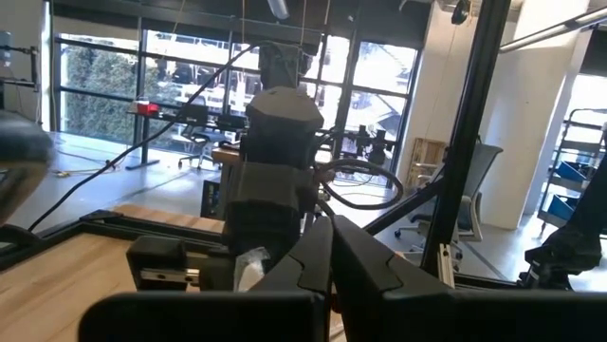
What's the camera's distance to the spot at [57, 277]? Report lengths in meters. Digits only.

0.485

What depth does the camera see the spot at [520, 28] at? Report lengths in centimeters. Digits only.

374.6

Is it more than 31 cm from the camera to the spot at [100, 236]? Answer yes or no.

yes

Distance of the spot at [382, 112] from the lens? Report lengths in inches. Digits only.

159.0

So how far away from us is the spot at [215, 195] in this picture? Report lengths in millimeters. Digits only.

2390

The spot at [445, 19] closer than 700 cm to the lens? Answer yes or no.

yes

